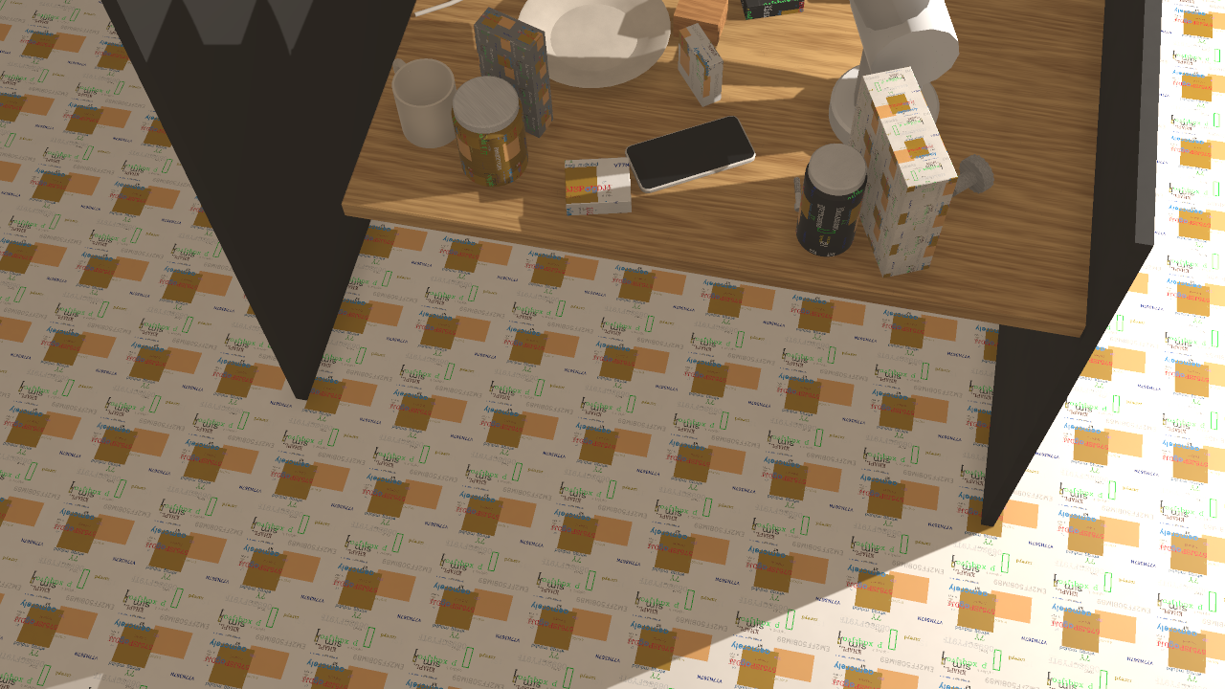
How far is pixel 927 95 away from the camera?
6.026 ft

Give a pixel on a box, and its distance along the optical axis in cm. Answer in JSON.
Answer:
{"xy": [597, 186], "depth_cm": 179.0}

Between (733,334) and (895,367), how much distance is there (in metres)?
0.278

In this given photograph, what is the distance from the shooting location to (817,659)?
2.142 meters

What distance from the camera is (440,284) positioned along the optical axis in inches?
97.74

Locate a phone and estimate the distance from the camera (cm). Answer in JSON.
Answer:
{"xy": [689, 154], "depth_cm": 183.3}

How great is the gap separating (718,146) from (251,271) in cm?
70.6

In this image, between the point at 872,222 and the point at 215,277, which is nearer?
the point at 872,222

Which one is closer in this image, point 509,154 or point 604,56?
point 509,154

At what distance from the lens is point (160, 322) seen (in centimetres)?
246.0

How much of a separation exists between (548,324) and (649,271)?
8.06 inches

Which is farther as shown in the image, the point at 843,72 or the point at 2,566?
the point at 2,566

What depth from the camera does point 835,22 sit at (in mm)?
1946

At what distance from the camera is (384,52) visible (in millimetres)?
2463

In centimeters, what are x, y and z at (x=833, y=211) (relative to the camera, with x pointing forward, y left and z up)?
(166.7, -26.1, 15.8)

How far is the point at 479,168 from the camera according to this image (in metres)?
1.788

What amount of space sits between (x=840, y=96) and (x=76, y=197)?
149.0 centimetres

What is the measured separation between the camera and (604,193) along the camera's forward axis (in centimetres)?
178.4

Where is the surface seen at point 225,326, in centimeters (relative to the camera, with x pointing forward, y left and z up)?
(245.2, 67.3, 3.1)
